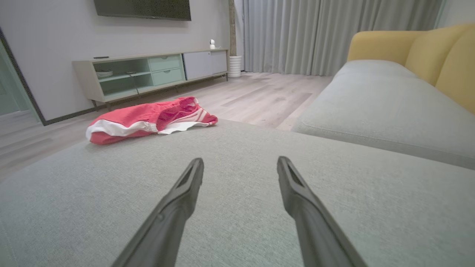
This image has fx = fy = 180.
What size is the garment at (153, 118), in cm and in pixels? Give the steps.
Physical size ≈ 26.5 cm
Opposite edges: (86, 130), (204, 110)
Size in the image = √((204 - 86)² + (130 - 110)²) = 120 px
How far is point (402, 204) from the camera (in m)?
0.22
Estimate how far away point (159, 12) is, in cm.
212.3
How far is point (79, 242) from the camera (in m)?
0.21
